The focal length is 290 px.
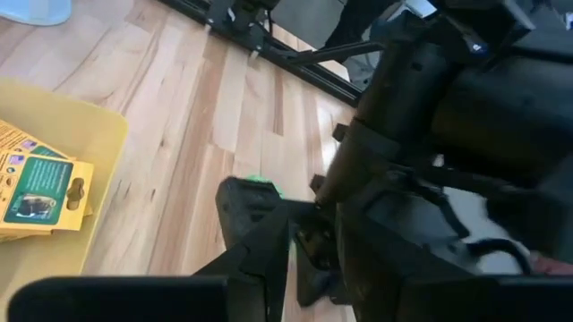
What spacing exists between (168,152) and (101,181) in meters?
0.10

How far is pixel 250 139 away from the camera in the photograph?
19.22 inches

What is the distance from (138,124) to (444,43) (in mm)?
368

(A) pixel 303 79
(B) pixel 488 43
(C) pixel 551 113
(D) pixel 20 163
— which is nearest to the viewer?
(C) pixel 551 113

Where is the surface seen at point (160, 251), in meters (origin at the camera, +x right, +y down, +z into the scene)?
(-0.139, 0.096, 0.315)

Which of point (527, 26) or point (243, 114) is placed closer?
point (527, 26)

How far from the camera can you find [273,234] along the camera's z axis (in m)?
0.08

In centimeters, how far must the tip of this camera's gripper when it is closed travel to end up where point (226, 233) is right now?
6.9

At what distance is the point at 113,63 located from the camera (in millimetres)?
415

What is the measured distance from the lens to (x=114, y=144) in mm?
297

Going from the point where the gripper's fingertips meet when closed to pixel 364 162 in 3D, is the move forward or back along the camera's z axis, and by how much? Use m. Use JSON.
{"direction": "forward", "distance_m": 0.062}

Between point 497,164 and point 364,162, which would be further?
point 364,162

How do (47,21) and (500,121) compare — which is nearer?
(500,121)

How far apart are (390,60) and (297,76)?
0.55 metres

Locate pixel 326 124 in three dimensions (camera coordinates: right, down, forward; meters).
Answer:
(0.085, -0.088, 0.650)

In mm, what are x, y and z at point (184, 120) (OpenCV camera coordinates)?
(-155, -66, 433)

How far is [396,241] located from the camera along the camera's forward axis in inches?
2.89

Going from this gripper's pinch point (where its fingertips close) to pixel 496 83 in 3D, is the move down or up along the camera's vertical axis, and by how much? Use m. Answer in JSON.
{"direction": "up", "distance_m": 0.054}

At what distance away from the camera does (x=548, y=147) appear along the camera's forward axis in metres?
0.11

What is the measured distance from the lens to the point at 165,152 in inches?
15.14

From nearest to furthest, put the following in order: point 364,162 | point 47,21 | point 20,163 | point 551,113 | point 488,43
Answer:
point 551,113 < point 488,43 < point 364,162 < point 20,163 < point 47,21

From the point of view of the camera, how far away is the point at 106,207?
309 millimetres

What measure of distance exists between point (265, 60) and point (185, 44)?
0.607ft

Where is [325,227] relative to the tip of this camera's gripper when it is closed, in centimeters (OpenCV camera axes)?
(1.4, 2.3, 8.2)

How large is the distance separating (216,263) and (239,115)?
18.12 inches

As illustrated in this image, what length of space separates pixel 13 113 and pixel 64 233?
12.5 centimetres

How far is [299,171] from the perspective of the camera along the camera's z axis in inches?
20.26
